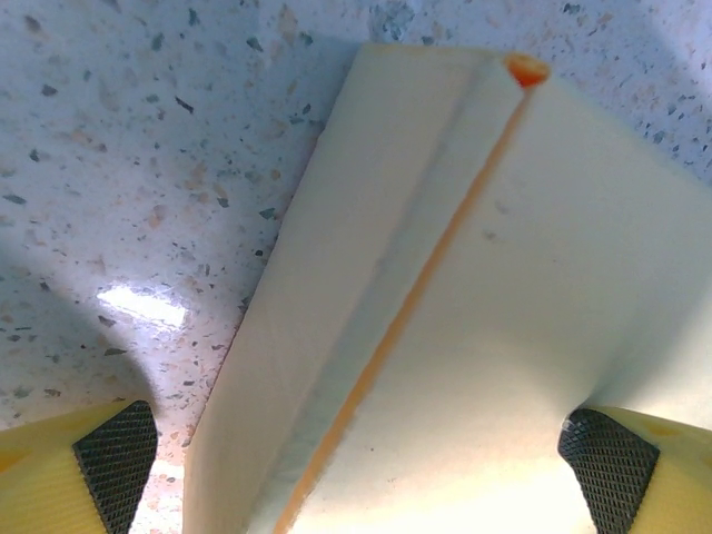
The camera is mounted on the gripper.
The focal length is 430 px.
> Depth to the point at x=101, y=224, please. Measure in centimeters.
around 7.5 centimeters
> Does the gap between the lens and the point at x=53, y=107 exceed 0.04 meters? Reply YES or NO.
YES
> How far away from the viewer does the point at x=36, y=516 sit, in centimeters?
around 6.1 centimeters
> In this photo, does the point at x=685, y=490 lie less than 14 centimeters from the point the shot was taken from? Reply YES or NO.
YES
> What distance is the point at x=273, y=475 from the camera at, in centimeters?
around 6.5 centimeters
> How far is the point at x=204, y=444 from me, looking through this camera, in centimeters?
around 9.4 centimeters
